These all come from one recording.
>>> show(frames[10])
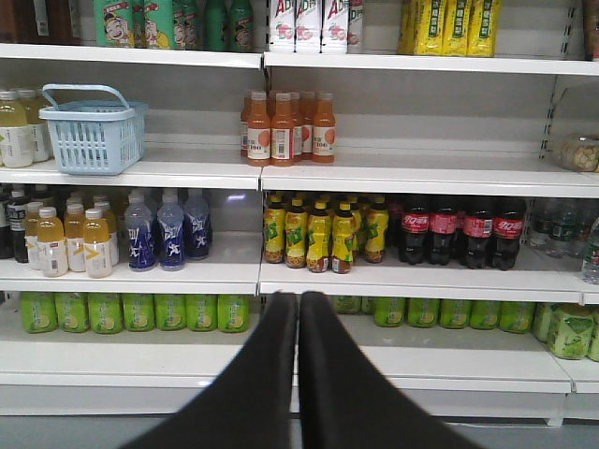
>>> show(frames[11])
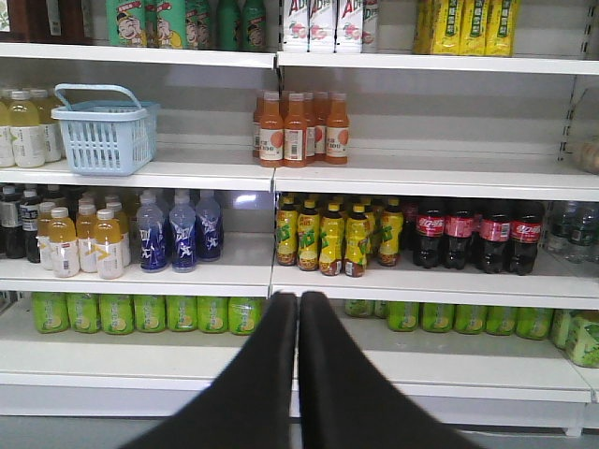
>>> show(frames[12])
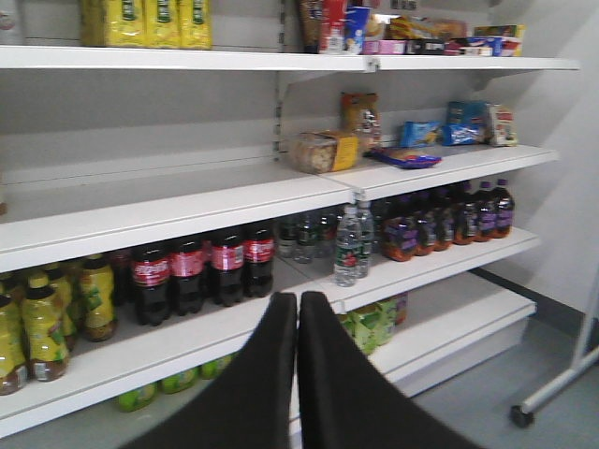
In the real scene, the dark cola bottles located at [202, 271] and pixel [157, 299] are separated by 0.12m, point to point.
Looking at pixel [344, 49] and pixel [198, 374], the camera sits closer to pixel [344, 49].
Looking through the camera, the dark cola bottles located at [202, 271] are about 1.09m away.
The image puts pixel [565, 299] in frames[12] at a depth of 1.84m.
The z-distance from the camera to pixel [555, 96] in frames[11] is 1.25m.
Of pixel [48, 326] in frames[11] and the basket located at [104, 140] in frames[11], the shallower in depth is the basket located at [104, 140] in frames[11].
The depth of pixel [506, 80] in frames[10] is 1.42m.
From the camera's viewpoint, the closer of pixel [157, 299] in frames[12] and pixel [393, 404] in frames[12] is pixel [393, 404] in frames[12].
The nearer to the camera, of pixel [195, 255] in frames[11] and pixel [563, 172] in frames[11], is pixel [563, 172] in frames[11].
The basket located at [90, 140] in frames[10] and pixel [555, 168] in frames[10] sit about 1.26m from each other.
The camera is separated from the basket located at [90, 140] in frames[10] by 1.09m.
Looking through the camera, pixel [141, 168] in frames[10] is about 1.20m away.
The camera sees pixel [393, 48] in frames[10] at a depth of 1.40m.
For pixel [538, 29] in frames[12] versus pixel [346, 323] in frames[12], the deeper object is pixel [538, 29] in frames[12].
